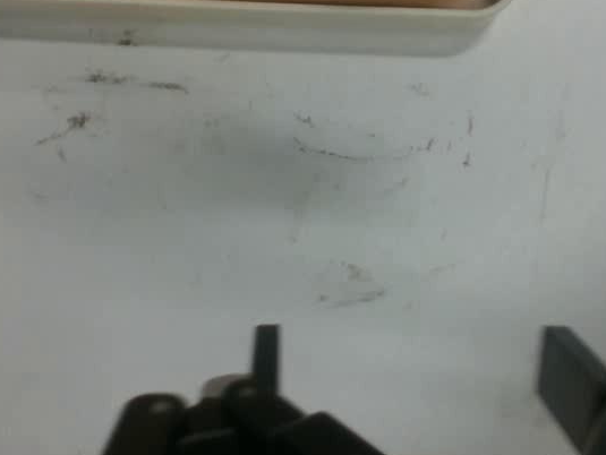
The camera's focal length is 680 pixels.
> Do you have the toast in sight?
no
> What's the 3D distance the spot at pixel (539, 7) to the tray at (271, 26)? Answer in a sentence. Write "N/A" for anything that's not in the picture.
The Euclidean distance from the spot at pixel (539, 7) to the tray at (271, 26) measures 125 mm.
